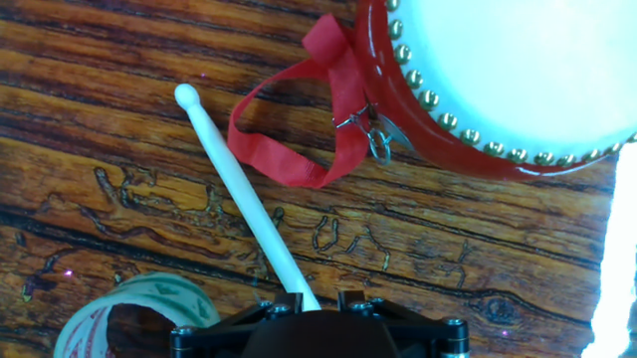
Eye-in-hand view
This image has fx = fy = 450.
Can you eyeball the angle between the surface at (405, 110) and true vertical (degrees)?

13°

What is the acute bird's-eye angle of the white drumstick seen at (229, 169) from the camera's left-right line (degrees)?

61°

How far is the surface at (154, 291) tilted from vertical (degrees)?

1°

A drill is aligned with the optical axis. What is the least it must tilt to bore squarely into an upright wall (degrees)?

88°

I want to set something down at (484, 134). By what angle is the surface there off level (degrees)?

29°

